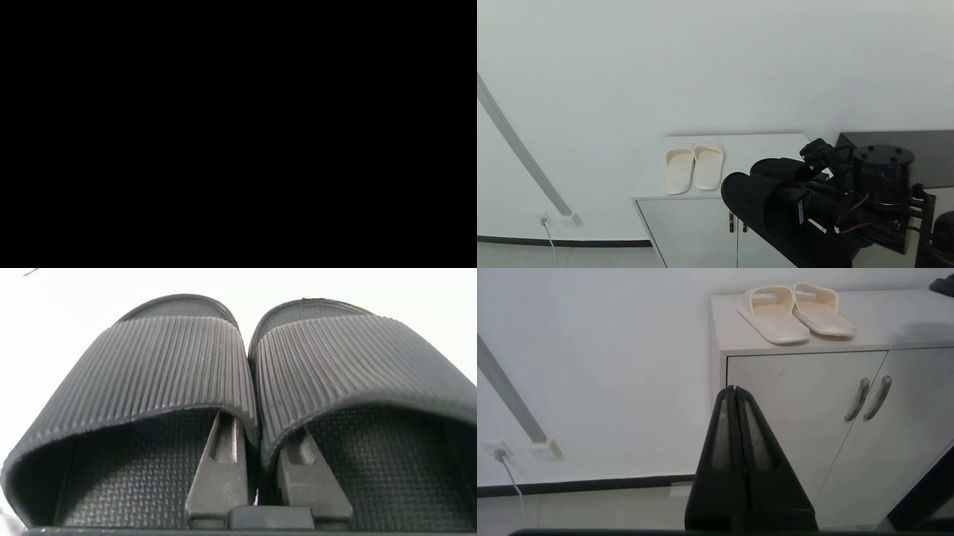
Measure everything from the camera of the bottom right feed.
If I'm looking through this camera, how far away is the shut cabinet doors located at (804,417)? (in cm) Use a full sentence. The range from the camera to the shut cabinet doors located at (804,417) is 48.8 centimeters.
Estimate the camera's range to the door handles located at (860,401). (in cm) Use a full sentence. Relative to the camera, the door handles located at (860,401) sits at a depth of 46.1 centimeters.
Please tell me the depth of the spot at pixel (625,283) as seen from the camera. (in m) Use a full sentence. The estimated depth of the spot at pixel (625,283) from the camera is 0.591 meters.
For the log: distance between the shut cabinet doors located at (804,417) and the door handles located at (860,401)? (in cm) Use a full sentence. The shut cabinet doors located at (804,417) and the door handles located at (860,401) sit about 10.7 centimeters from each other.
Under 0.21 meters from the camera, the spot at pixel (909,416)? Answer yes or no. No
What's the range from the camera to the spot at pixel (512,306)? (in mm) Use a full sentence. Along the camera's viewing axis, the spot at pixel (512,306) is 597 millimeters out.
